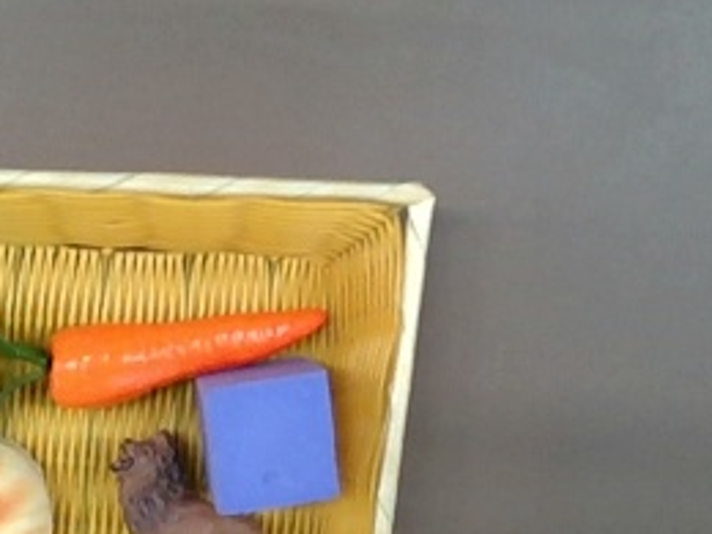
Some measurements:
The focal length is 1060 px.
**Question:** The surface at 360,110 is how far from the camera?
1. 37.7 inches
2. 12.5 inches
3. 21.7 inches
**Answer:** 3. 21.7 inches

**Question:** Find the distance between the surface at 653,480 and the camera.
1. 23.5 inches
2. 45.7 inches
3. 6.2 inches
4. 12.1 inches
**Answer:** 1. 23.5 inches

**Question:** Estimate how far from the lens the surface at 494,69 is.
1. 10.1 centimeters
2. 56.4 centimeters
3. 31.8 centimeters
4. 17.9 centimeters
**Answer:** 2. 56.4 centimeters

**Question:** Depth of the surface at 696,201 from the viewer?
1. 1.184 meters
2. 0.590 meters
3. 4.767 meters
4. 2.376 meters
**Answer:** 2. 0.590 meters

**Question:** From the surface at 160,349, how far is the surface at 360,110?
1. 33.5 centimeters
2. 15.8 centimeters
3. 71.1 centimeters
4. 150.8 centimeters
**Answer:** 2. 15.8 centimeters

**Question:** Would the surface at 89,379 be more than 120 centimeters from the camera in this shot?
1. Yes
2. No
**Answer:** 2. No

